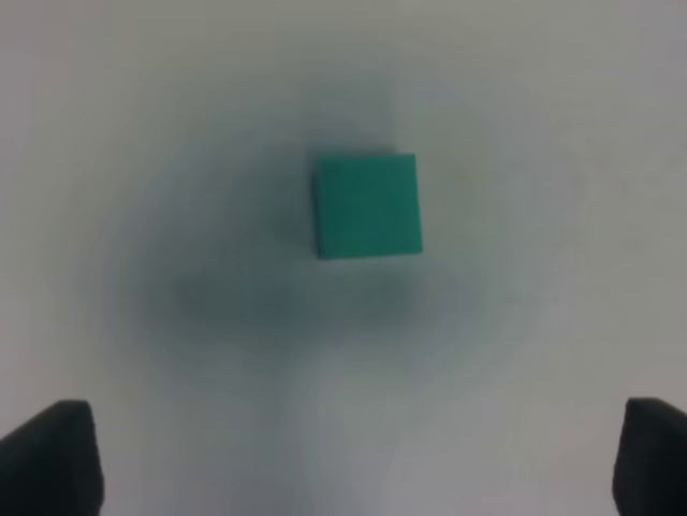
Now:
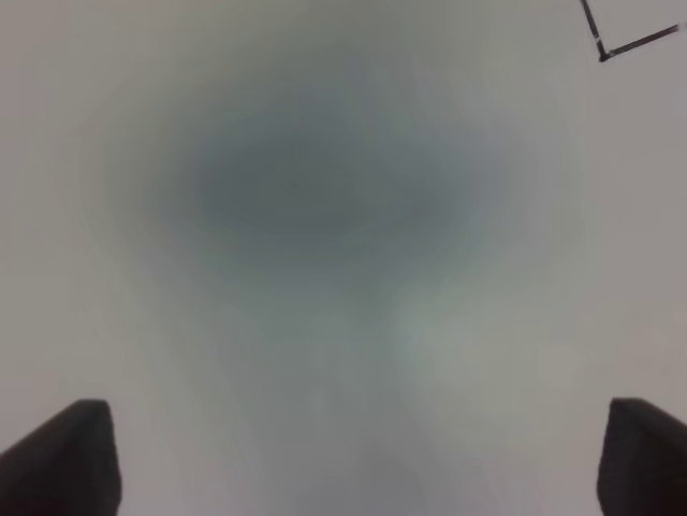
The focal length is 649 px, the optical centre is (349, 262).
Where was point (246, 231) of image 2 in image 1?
out of view
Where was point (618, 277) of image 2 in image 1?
[558, 72]
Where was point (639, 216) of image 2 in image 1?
[588, 15]
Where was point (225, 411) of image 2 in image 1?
[117, 122]
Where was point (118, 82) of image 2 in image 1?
out of view
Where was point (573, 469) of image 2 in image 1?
[478, 264]
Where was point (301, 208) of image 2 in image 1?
out of view
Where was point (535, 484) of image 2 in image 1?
[436, 273]
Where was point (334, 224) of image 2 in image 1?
out of view
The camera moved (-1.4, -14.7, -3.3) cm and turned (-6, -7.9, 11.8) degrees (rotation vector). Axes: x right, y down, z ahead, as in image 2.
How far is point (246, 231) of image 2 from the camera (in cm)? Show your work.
In image 1: out of view, so can't triangulate
Estimated depth ~ 31.3 cm
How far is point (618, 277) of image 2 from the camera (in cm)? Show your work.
In image 1: (558, 72)
Lens distortion: small
With the camera's turn undone = (558, 72) rotated by (6, 7.9, -11.8) degrees = (617, -70)
Shift in y = -70 - 277 = -347 px
Pixels from centre = -70 - 262 = -332 px
Depth = (focal length * move down - pixels from centre * move ahead) / shift = (649 * (-14.7) - (-332) * (-3.3)) / (-347) = (-9540.3 - 1095.6) / (-347) = -10635.9 / (-347) = 30.7 cm
